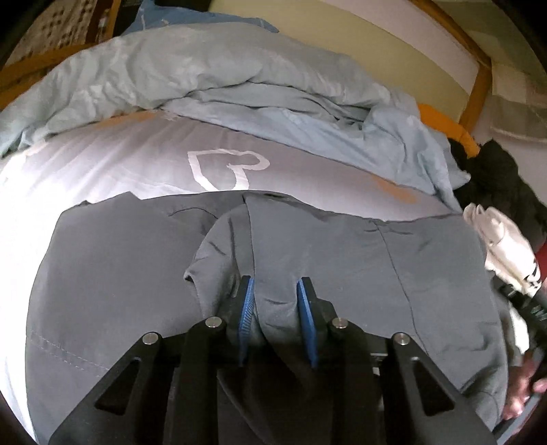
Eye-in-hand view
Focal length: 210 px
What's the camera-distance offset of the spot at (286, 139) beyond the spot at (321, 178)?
around 2.6 in
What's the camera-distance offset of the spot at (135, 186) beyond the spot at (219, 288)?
around 3.1 in
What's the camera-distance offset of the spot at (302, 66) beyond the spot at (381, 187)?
around 3.1 in
